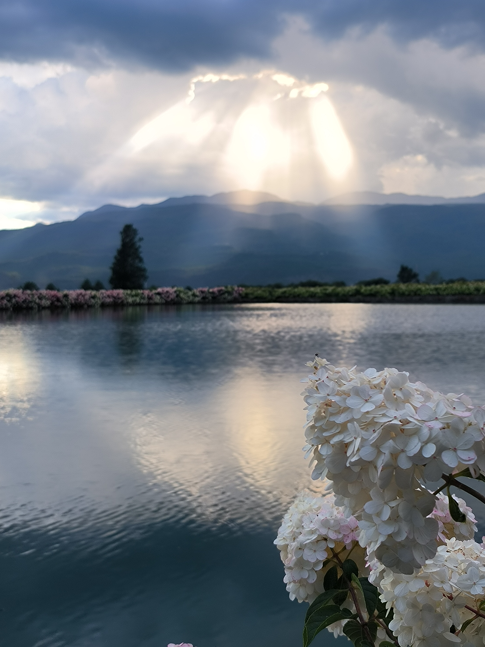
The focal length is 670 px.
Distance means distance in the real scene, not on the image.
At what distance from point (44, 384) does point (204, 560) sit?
4502 mm

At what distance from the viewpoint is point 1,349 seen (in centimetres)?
982

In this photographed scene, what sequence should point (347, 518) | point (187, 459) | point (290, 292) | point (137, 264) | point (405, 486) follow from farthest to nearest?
point (137, 264)
point (290, 292)
point (187, 459)
point (347, 518)
point (405, 486)

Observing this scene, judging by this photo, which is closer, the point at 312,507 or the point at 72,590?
the point at 312,507

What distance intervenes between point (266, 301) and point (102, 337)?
13.0 m

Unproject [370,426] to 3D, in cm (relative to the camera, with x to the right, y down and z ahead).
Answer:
(15, 12, 81)

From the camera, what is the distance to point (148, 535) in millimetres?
2881

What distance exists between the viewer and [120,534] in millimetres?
2896

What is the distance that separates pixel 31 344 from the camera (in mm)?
10558

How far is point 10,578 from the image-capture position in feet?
8.27

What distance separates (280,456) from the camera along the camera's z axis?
4.03m

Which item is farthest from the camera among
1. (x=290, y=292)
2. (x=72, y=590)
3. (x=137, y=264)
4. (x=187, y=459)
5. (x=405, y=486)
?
(x=137, y=264)

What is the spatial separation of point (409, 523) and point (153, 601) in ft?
5.80

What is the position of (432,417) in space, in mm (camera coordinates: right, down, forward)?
(220, 109, 779)

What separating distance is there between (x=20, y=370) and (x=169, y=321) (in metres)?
7.34

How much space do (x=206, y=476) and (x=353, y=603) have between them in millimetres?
2506

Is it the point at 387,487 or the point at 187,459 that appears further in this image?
the point at 187,459

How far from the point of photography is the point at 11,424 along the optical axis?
5039 millimetres

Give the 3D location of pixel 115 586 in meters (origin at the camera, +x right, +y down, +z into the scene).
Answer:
(-0.44, 0.93, 2.44)

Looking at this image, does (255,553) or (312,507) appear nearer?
(312,507)

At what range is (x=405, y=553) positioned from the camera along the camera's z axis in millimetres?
790

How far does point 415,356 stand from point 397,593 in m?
7.41

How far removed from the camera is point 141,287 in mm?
28557
